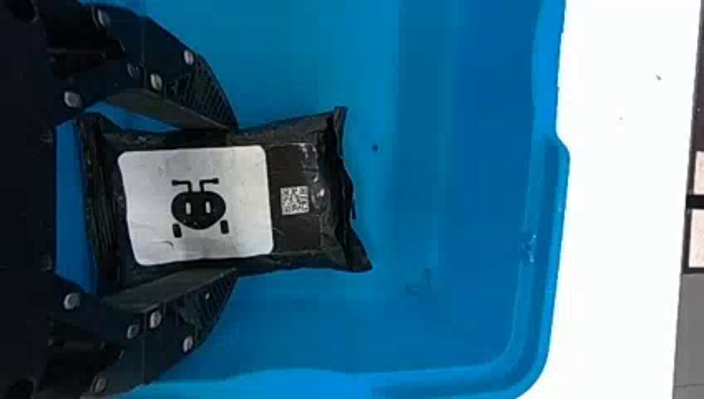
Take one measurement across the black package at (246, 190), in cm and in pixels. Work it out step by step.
Physical size ≈ 13.6 cm
Endpoints: (86, 203), (351, 182)
Size in pixels = sqrt((351 - 86)^2 + (203 - 182)^2) = 266 px
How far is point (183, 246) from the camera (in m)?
0.17
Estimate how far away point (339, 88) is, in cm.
21.0
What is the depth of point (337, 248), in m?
0.18
